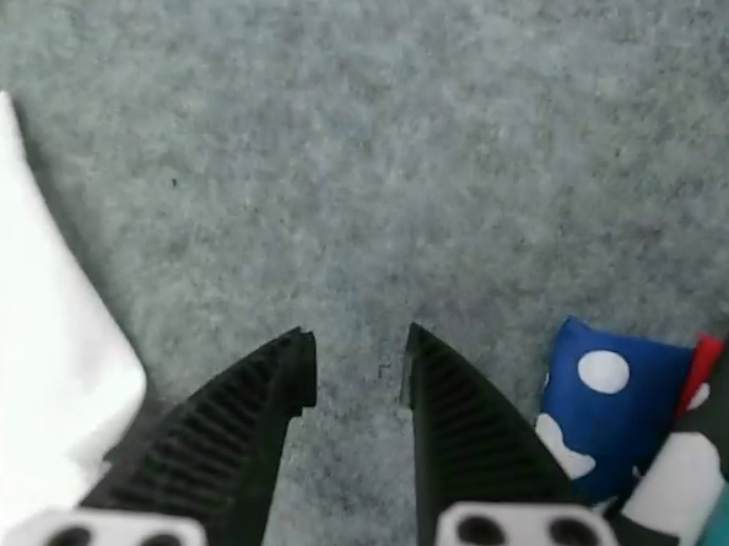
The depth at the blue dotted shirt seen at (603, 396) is 13.5 cm.
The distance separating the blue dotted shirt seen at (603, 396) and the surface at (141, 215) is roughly 12.0 cm.
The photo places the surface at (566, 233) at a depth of 14.4 cm.
